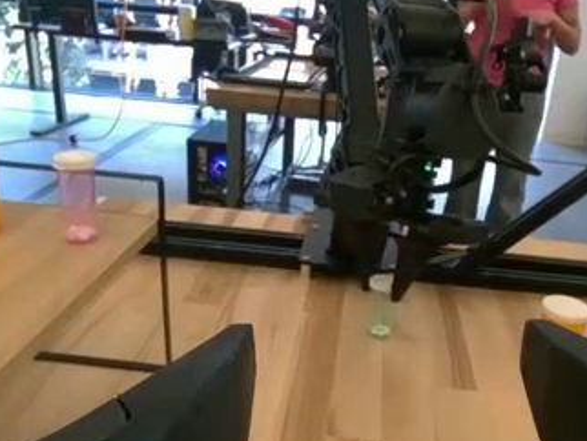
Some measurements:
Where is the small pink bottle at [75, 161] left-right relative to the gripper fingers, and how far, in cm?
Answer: Left 18.7 cm
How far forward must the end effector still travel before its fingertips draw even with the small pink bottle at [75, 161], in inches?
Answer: 11.8 in
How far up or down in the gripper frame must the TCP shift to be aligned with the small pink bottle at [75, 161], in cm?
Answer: Down 2.7 cm
